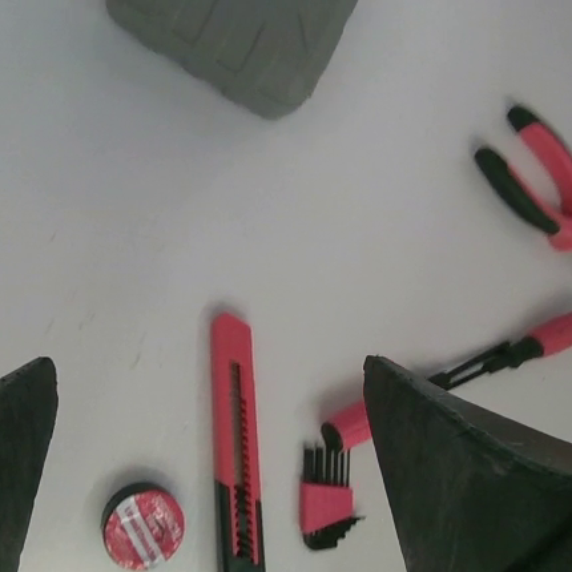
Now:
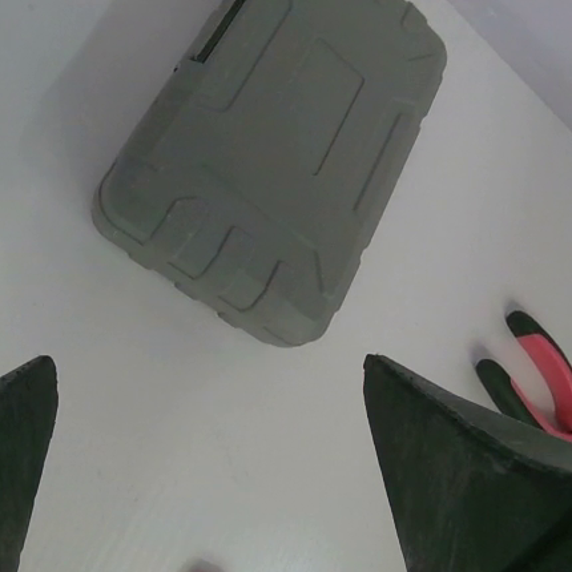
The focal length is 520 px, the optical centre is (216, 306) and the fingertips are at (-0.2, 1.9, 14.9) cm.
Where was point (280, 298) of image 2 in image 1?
[268, 54]
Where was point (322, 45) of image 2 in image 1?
out of view
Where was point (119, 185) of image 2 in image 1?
out of view
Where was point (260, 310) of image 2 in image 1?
[251, 70]
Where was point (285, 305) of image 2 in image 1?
[272, 62]
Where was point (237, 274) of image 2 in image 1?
[229, 31]
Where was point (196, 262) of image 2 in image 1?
[193, 20]
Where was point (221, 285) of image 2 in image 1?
[215, 46]
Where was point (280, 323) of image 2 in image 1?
[270, 80]
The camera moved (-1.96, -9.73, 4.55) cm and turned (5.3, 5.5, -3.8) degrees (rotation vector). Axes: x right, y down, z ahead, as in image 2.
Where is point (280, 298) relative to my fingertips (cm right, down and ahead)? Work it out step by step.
Match in image 1: (268, 54)
Lens distortion: small
Corrected for the turn = (268, 54) rotated by (-5.3, -5.5, 3.8) degrees = (231, 114)
Disparity in y = 114 - 298 = -184 px
Pixels from centre = 114 - 306 = -192 px
Depth = (focal length · move down - pixels from centre · move ahead) / disparity = (520 · (-9.73) - (-192) · 4.55) / (-184) = (-5059.6 - (-873.6)) / (-184) = -4186 / (-184) = 22.8 cm
Right of the camera = (x - centre x) · depth / focal length = (280 - 216) · 22.8 / 520 = 2.8 cm
Down from the camera = (y - centre y) · depth / focal length = (298 - 306) · 22.8 / 520 = -0.4 cm
Offset = (right, down, depth) - fingertips = (2.8, -0.4, 22.8) - (-0.2, 1.9, 14.9) = (3.0, -2.3, 7.9) cm
If I closed now, would that point be between the fingertips? no
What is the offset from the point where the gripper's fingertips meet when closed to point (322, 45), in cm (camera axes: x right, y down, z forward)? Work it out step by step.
Match in image 1: out of view, so can't triangulate
Depth ≈ 24.7 cm
Right of the camera = (x - centre x) · depth / focal length = (322 - 216) · 24.7 / 520 = 5.0 cm
Down from the camera = (y - centre y) · depth / focal length = (45 - 306) · 24.7 / 520 = -12.4 cm
Offset = (right, down, depth) - fingertips = (5.0, -12.4, 24.7) - (-0.2, 1.9, 14.9) = (5.2, -14.3, 9.8) cm
If I closed now, would that point be between the fingertips? no
